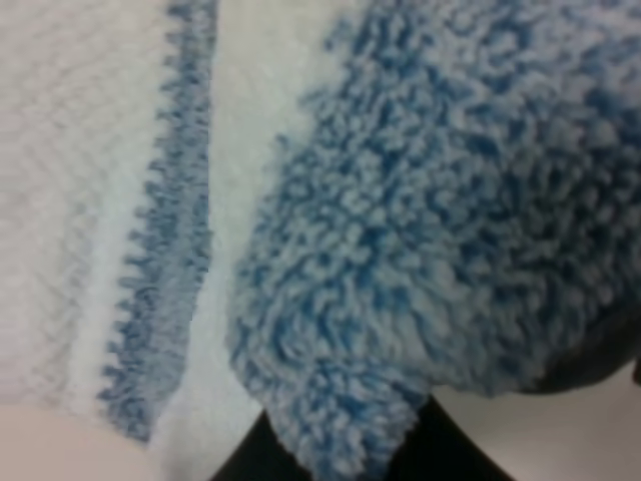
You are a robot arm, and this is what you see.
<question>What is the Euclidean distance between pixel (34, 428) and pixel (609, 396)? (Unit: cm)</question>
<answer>The distance is about 25.1cm.</answer>
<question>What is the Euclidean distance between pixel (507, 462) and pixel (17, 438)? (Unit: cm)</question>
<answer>The distance is about 21.6cm.</answer>
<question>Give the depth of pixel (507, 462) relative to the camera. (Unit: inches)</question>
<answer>About 11.5in.</answer>
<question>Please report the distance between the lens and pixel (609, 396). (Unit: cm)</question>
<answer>Its depth is about 28.4cm.</answer>
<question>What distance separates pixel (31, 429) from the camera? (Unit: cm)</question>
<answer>Its depth is about 24.9cm.</answer>
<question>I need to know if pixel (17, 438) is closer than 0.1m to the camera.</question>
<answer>nope</answer>
